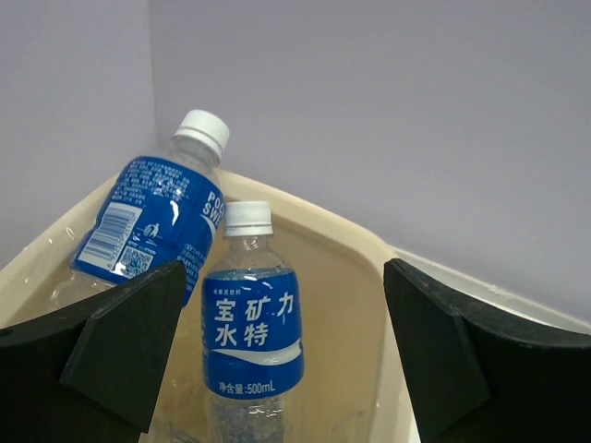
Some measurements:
What is the depth value of the point at (392,361)?
Options: 0.382 metres | 0.113 metres | 0.207 metres | 0.702 metres
0.207 metres
Is distance camera to the point at (82,35) smaller than 0.2 metres?
Options: No | Yes
No
Can you measure the point at (82,35) to the point at (566,263)?
Options: 0.071 metres | 0.691 metres | 0.323 metres | 0.151 metres
0.691 metres
what depth is the point at (501,388) at
Options: 0.064 metres | 0.092 metres
0.064 metres
How far does the camera sit from the point at (114,342)?
Options: 0.134 metres | 0.095 metres | 0.188 metres | 0.265 metres
0.095 metres
How far does the camera sit from the point at (566,263)?
Options: 0.528 metres | 1.405 metres | 0.861 metres
0.528 metres
What distance separates the point at (423,350) from the camera?
Options: 0.183 metres | 0.060 metres | 0.105 metres
0.105 metres
